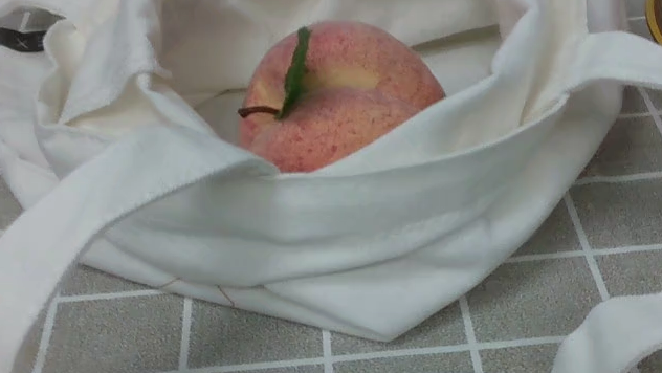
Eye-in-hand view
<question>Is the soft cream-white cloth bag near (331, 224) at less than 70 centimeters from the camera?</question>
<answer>Yep</answer>
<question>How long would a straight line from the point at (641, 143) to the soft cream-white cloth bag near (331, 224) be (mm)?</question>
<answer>161 millimeters</answer>
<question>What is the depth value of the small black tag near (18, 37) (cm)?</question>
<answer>44.2 centimeters</answer>
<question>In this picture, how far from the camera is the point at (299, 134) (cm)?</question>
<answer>30.2 centimeters</answer>
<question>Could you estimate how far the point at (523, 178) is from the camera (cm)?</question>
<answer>29.9 centimeters</answer>
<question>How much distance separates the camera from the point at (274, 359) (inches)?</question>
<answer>12.1 inches</answer>
